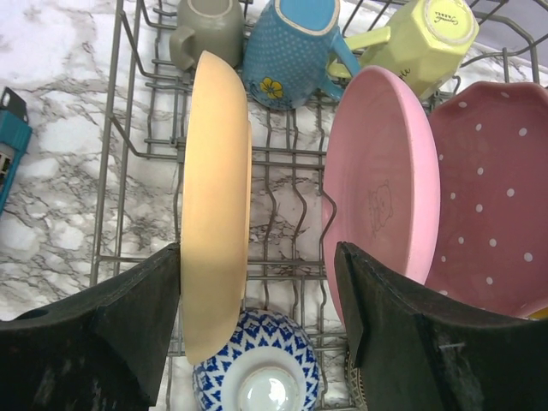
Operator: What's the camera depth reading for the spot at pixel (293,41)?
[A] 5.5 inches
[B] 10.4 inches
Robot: B
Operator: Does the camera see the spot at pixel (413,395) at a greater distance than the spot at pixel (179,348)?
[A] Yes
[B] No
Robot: B
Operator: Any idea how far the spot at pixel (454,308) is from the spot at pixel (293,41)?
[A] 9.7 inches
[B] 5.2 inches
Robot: A
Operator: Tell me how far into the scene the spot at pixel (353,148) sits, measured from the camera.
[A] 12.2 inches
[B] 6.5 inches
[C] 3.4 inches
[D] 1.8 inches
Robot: A
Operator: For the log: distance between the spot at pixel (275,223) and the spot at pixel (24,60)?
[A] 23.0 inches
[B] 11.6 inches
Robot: B
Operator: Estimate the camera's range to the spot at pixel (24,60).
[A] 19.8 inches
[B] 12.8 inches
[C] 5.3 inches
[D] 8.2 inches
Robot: B
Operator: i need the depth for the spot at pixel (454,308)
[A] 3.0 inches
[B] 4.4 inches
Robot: A
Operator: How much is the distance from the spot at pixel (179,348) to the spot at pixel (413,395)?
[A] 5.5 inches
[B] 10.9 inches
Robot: B
